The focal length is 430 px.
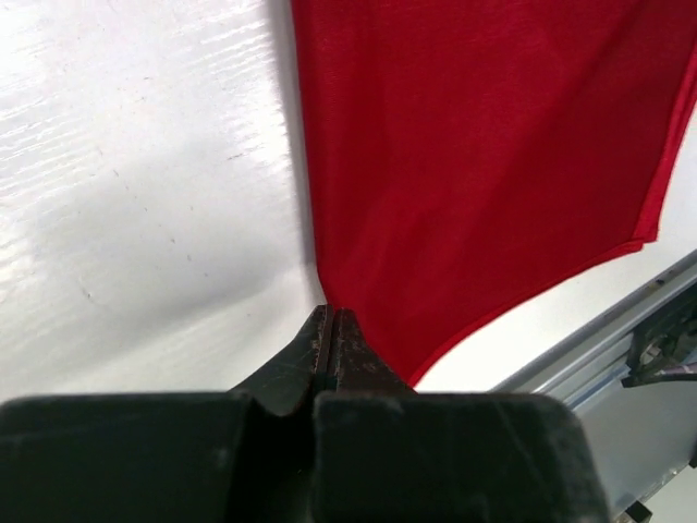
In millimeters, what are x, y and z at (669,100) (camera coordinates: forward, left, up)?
(235, -177, 93)

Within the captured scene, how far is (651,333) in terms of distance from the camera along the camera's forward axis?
0.37 m

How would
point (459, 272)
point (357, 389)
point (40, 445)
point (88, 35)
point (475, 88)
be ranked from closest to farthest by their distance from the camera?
point (40, 445) < point (357, 389) < point (88, 35) < point (475, 88) < point (459, 272)

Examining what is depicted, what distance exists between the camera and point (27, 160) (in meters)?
0.11

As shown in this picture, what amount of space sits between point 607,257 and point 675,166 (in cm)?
7.3

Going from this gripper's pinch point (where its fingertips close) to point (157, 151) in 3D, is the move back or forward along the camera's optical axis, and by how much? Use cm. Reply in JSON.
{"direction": "back", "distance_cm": 2.4}

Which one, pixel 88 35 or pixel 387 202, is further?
pixel 387 202

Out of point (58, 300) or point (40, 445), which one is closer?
point (40, 445)

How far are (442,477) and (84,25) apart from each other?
0.13 m

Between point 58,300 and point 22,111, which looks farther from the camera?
point 58,300

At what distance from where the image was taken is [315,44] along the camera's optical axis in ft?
0.43

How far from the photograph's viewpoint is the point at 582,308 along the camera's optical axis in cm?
30.2

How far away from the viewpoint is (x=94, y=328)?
14.1 cm

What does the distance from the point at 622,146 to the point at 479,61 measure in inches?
4.87

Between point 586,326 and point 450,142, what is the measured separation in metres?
0.22

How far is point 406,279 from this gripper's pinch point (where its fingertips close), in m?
0.06

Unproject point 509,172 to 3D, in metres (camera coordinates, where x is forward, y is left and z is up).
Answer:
(0.199, -0.074, 0.045)

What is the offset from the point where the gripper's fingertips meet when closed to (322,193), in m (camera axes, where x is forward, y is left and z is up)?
(0.007, 0.005, 0.043)

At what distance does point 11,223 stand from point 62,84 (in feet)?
0.14

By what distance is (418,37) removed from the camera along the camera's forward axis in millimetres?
147

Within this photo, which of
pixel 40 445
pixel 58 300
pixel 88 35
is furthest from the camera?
pixel 58 300

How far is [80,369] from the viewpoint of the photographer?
145 mm

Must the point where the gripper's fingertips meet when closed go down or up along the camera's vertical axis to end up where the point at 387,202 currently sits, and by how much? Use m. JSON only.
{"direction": "up", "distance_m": 0.043}

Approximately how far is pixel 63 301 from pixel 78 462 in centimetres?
12.3

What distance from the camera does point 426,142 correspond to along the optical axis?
16.9 cm

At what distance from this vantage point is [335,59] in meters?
0.14

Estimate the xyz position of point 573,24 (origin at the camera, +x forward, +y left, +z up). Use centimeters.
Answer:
(17.6, -9.3, 10.2)
